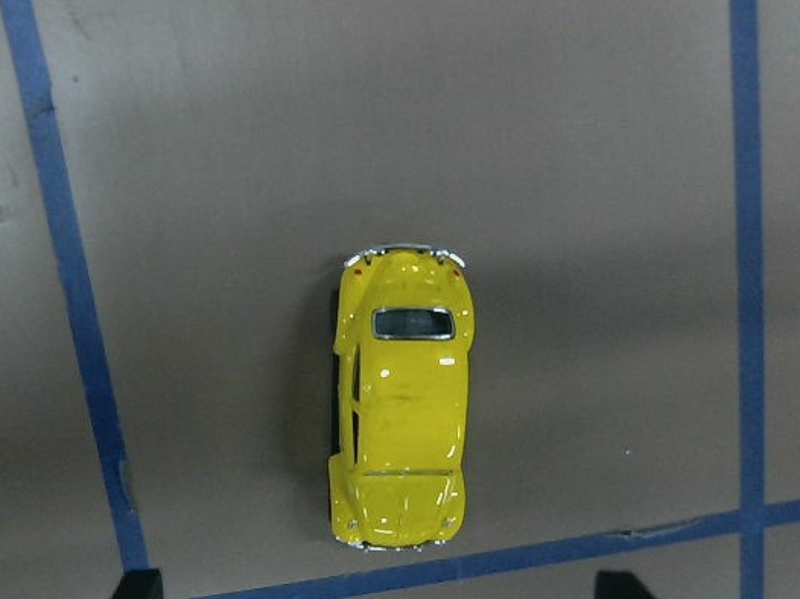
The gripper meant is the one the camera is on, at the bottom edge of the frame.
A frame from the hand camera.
1. Along the approach vector, what's the offset from the TCP to the yellow beetle car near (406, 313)? Measure in cm.
4.7 cm
2. The yellow beetle car: lateral and vertical shift needed to align the TCP? Measure in cm.
right by 1.3 cm, up by 5.9 cm
